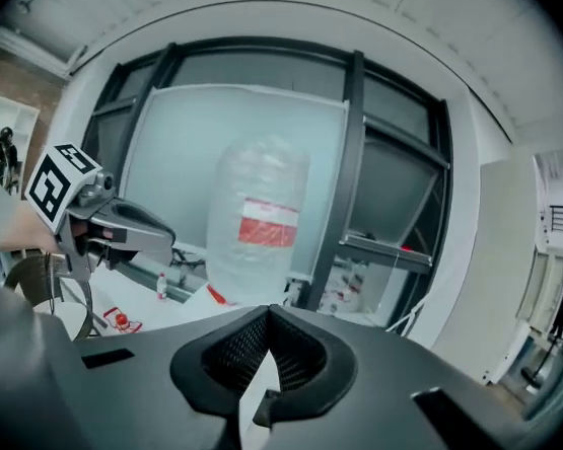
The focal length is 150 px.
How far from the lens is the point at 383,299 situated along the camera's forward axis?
4.188 ft

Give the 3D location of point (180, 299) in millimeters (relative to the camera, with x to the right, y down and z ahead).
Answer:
(-696, 514, 873)

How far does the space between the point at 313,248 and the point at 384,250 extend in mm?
454

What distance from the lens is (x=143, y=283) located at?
90.3 centimetres

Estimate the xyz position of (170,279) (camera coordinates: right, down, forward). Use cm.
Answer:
(-88.0, 43.3, 102.1)

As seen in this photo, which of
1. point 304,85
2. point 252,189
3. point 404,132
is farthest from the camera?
point 304,85

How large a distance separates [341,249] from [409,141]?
879 millimetres

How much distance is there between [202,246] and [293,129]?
0.962 metres

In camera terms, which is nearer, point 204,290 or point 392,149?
point 204,290

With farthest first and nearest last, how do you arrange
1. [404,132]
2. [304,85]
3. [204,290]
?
1. [304,85]
2. [404,132]
3. [204,290]

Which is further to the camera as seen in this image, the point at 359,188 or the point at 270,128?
the point at 359,188

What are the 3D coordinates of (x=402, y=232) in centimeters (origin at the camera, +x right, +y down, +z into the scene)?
(102.1, 6.1, 111.4)

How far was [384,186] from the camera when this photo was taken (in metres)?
0.995

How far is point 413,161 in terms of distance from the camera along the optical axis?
91.3cm

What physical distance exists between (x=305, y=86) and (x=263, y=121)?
496 millimetres

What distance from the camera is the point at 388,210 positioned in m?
1.055

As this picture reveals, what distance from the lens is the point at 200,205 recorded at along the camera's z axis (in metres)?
0.912

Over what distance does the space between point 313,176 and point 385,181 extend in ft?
1.856

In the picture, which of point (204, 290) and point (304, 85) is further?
point (304, 85)

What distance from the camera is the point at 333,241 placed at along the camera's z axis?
2.795ft

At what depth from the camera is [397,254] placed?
2.819ft

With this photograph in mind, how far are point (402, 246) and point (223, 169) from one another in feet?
4.806

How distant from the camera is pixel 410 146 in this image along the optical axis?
815mm
